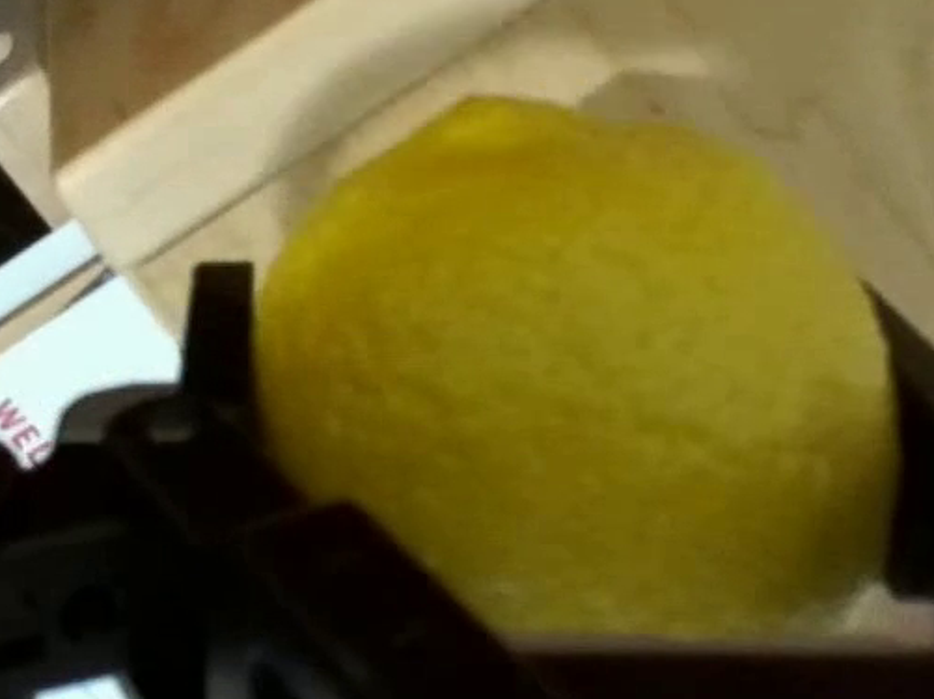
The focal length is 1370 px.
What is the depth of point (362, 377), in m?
0.132
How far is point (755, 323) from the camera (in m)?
0.132
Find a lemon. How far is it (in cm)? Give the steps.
Pixel: (576, 342)
Edges: (255, 363), (886, 372)
Span in pixels = √((886 − 255)² + (372 − 363)²) = 631 px
Physical span ≈ 6.2 cm
Depth = focal length × physical span / span in pixels = 1370 × 6.2 / 631 = 13.5 cm
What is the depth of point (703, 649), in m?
0.096
